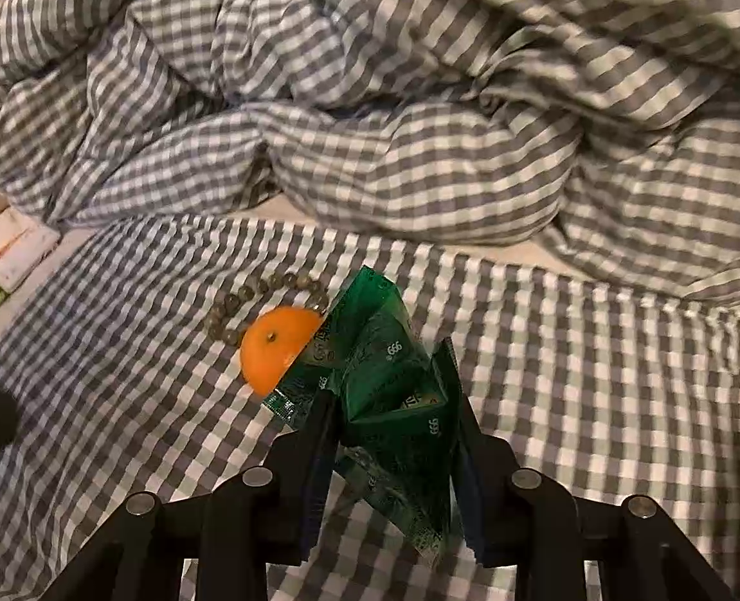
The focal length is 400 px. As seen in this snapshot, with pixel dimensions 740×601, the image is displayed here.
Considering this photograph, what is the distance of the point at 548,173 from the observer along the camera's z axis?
244 mm

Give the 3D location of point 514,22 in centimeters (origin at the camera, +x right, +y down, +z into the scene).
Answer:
(8.3, -16.6, 18.3)

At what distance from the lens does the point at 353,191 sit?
287 millimetres

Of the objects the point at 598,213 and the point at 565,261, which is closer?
the point at 598,213

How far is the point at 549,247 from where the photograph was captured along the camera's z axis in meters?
0.28

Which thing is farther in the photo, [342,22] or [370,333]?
[342,22]

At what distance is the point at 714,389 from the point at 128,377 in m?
0.40

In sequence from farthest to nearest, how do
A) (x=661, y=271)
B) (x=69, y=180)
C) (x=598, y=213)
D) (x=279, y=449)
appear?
(x=69, y=180), (x=598, y=213), (x=661, y=271), (x=279, y=449)

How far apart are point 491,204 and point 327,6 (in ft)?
0.62

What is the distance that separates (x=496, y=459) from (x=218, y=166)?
0.33 metres

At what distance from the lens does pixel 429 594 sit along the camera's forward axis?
5.59 inches

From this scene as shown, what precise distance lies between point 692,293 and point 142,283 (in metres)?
0.43

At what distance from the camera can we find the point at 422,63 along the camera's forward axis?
0.23 metres

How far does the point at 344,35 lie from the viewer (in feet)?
0.75

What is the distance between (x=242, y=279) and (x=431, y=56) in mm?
210

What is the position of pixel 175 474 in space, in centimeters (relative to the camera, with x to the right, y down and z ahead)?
(-11.0, 9.7, 18.9)

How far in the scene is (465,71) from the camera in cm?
22.4

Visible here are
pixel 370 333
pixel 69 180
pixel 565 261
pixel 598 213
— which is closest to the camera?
pixel 370 333

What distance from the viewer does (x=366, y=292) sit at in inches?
4.96

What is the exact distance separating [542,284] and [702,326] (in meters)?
0.12

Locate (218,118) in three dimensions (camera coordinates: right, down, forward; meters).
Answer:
(-0.138, -0.163, 0.314)

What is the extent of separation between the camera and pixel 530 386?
0.21 metres

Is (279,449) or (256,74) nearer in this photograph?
(279,449)
